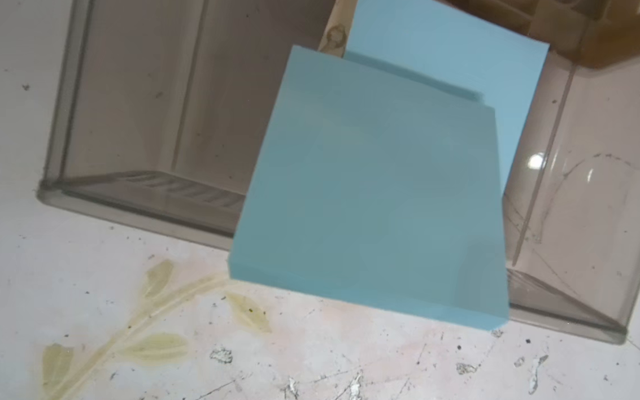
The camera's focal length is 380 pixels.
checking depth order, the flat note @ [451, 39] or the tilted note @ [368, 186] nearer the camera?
The tilted note is the nearer one.

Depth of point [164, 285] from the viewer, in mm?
The depth is 183 millimeters.

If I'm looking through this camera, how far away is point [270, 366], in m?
That's 0.186 meters.

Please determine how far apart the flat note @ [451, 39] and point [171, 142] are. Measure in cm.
It's about 12.5 centimeters.

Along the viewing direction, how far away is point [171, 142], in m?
Point [171, 142] sits about 0.181 meters away.

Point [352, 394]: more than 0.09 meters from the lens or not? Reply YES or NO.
YES.

